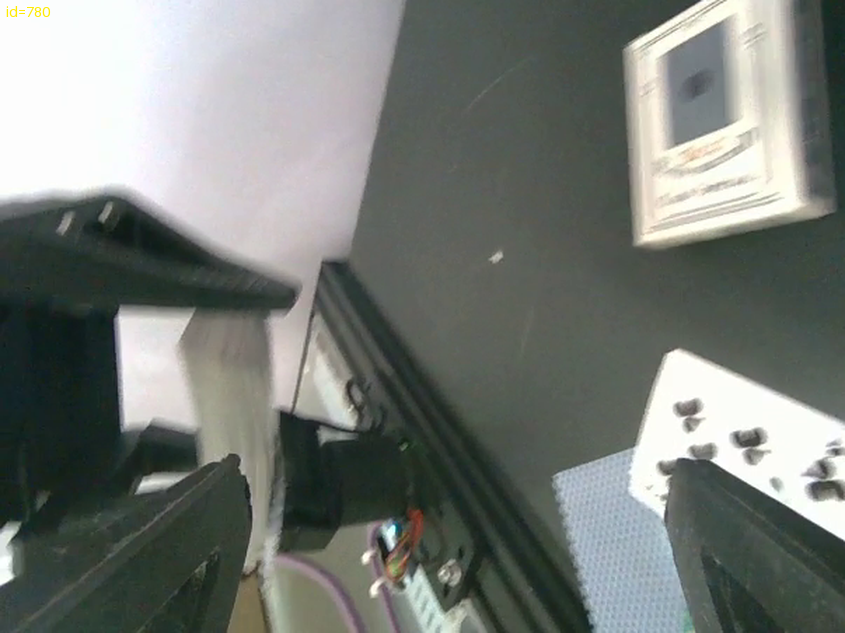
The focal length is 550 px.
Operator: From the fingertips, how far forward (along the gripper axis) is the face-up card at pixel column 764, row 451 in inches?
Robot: 3.3
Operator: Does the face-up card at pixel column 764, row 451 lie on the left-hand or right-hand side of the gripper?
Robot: right
